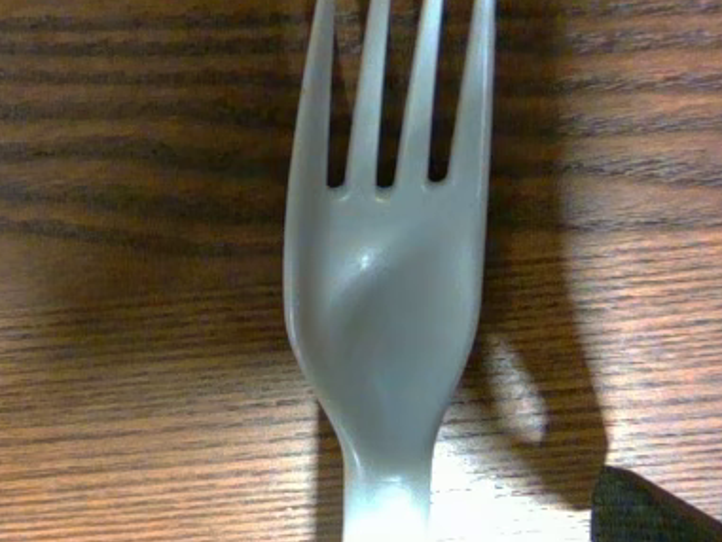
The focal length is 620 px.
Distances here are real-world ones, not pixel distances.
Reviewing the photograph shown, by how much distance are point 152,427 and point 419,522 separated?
0.044 metres

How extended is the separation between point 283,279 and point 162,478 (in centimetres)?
3.8

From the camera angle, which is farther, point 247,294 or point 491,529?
point 491,529

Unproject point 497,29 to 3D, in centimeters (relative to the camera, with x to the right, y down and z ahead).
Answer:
(1.6, -2.9, 7.7)

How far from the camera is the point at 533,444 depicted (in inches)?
3.96

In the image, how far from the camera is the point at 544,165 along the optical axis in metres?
0.084

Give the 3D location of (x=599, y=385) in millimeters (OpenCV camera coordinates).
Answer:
(35, 17, 98)

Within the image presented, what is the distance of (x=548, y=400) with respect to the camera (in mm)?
98

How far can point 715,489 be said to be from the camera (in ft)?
0.360

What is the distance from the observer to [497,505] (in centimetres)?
10.4

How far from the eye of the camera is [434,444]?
0.092m

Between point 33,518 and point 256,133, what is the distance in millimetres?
70

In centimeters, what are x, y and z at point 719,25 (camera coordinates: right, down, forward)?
(4.2, -3.0, 8.2)

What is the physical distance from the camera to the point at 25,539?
9.1 cm

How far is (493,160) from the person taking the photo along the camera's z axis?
8.3 cm

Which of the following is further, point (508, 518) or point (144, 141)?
point (508, 518)

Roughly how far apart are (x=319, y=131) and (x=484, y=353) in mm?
41

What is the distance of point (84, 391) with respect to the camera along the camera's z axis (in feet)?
0.275

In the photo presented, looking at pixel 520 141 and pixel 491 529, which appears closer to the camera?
pixel 520 141

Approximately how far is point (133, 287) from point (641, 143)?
0.227 ft

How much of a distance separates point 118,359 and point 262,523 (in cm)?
3.7
